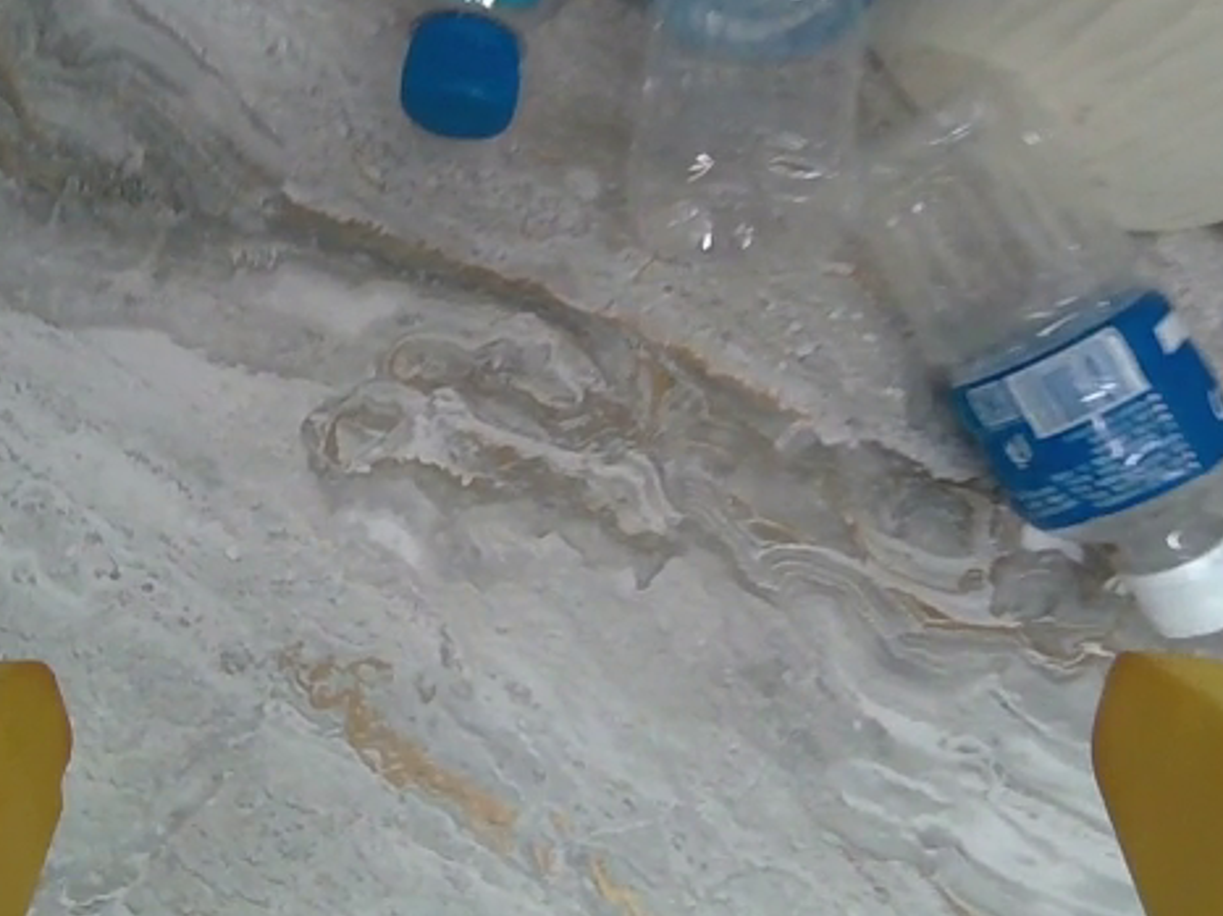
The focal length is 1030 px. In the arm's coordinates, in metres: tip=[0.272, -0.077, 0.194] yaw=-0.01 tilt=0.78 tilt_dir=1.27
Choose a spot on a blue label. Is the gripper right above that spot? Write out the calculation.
Blue label: at (1116, 418)
Where the gripper would land: (380, 670)
Offset right in the image: about 0.176 m
Offset up in the image: about 0.062 m
Image right, in the arm's axes = (cos(yaw), sin(yaw)) = (cos(-0.01), sin(-0.01)) = (1.000, -0.010)
Image up, in the arm's axes = (-sin(yaw), cos(yaw)) = (0.010, 1.000)
Move = offset right * image right + offset up * image up = 0.176 * (1.000, -0.010) + 0.062 * (0.010, 1.000) = (0.177, 0.060) m
Goal = tip + move = (0.272, -0.077) + (0.177, 0.060) = (0.449, -0.017) m
Length of the move = sqrt(0.177^2 + 0.060^2) = 0.187 m
Lined up (within 0.02 m)? 0.187 >= 0.02, so no
